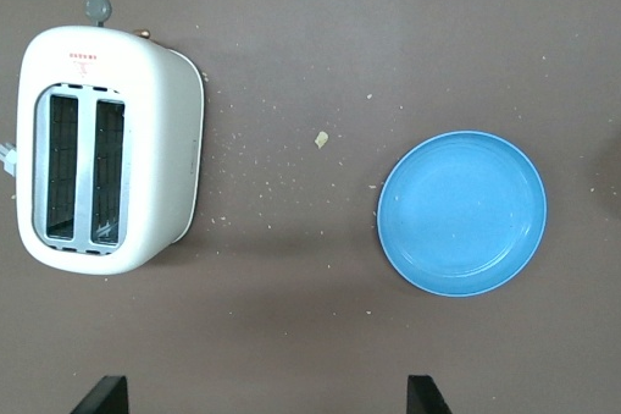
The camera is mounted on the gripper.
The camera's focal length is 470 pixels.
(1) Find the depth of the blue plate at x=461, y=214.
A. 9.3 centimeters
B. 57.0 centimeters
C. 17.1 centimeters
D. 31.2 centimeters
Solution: B
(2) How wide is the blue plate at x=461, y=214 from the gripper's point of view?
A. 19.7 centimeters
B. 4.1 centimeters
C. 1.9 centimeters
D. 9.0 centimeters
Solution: A
